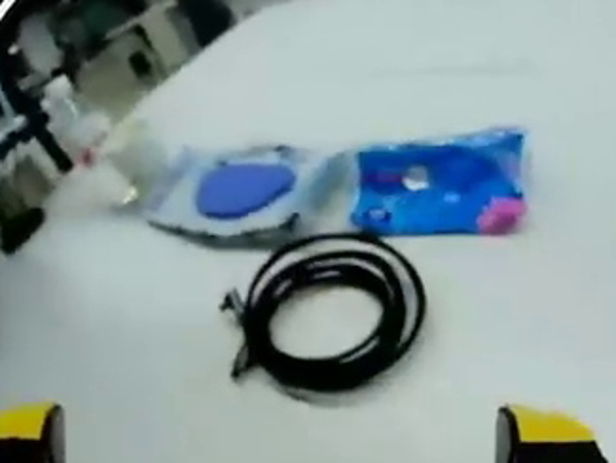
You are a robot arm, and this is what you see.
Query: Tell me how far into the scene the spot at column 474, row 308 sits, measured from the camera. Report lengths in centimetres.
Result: 21.7
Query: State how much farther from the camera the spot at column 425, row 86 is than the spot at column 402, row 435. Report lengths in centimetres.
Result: 22.9
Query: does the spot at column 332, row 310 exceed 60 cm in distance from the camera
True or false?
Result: False.
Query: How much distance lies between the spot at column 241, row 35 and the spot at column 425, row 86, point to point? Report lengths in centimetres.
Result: 65.0
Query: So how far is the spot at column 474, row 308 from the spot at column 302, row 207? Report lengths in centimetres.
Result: 14.7
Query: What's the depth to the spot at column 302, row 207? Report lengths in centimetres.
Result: 30.2
